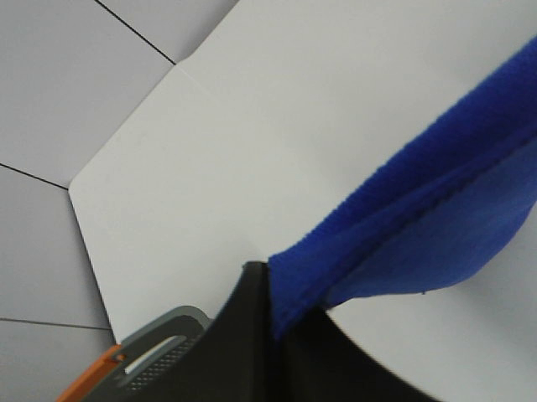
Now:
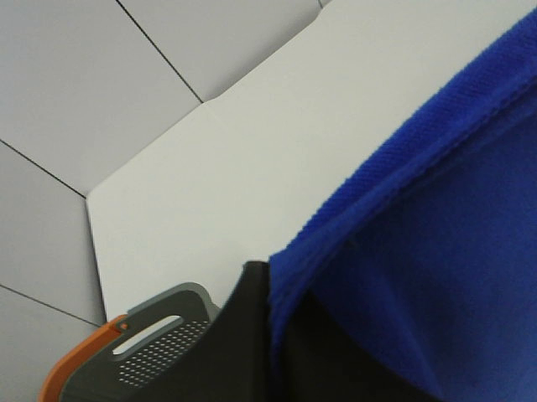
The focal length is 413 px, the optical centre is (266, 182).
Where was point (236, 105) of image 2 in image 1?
[212, 63]
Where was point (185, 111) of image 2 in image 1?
[158, 77]
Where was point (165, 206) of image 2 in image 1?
[153, 191]
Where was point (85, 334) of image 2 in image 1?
[90, 344]
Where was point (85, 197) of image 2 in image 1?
[66, 188]
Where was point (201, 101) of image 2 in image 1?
[174, 63]
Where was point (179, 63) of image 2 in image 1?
[140, 23]
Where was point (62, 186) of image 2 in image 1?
[39, 180]
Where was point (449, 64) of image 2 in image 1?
out of view
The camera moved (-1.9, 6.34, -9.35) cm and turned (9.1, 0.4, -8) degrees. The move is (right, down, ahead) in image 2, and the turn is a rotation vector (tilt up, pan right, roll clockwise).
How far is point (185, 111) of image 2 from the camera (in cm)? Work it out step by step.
Match in image 1: (158, 77)
Lens distortion: small
Without the rotation = (158, 77) rotated by (-9.1, -0.4, 8) degrees = (169, 131)
Shift in y = 131 − 111 = 20 px
Pixels from centre = 131 − 182 = -51 px
Depth = (focal length × move down − pixels from centre × move ahead) ÷ shift = (413 × 6.34 − (-51) × (-9.35)) ÷ 20 = (2618.42 − 476.85) ÷ 20 = 2141.57 ÷ 20 = 107.1 cm
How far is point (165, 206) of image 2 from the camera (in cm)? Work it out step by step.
Match in image 1: (153, 191)
Lens distortion: small
Without the rotation = (153, 191) rotated by (-9.1, -0.4, 8) degrees = (144, 241)
Shift in y = 241 − 206 = 35 px
Pixels from centre = 241 − 182 = 59 px
Depth = (focal length × move down − pixels from centre × move ahead) ÷ shift = (413 × 6.34 − 59 × (-9.35)) ÷ 35 = (2618.42 − (-551.65)) ÷ 35 = 3170.07 ÷ 35 = 90.6 cm
